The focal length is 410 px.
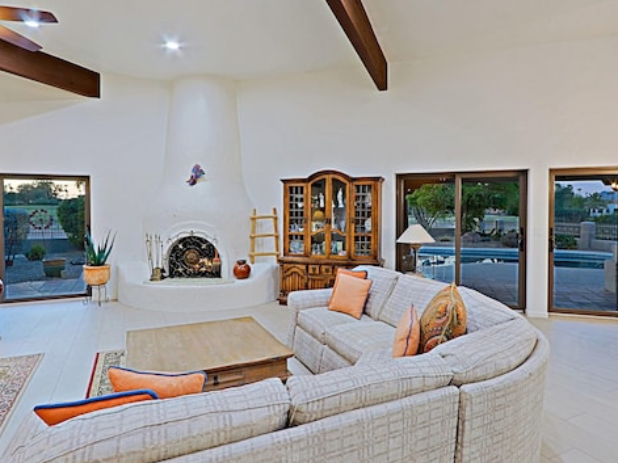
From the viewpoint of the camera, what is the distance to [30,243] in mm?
6413

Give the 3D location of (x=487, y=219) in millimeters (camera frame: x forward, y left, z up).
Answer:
(5797, -2541, 175)

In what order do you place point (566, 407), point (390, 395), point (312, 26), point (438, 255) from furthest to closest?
point (438, 255)
point (312, 26)
point (566, 407)
point (390, 395)

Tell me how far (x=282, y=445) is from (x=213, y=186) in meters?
5.67

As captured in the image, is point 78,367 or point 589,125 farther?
point 589,125

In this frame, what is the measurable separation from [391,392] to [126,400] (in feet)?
3.02

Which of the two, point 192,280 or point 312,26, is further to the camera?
point 192,280

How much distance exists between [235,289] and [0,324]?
2.88m

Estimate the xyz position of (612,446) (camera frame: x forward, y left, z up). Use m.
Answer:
(2.53, -1.85, -1.31)

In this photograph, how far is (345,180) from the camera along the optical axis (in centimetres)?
597

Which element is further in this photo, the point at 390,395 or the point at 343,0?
the point at 343,0

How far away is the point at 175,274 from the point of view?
6.70 meters

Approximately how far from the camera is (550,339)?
4.56 m

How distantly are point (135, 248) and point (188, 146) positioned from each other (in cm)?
188

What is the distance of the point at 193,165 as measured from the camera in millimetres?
6584

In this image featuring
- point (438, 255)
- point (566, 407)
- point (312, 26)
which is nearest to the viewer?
point (566, 407)

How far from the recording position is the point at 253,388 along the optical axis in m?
1.48

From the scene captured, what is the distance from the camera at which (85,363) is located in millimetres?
3980

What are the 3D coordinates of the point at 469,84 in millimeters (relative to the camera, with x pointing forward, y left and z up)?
(5512, -2200, 2022)

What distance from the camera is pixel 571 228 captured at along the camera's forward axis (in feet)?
17.9

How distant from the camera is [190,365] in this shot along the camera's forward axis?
110 inches

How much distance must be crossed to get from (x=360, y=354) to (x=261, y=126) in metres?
4.80

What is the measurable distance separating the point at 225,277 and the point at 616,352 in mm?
5036
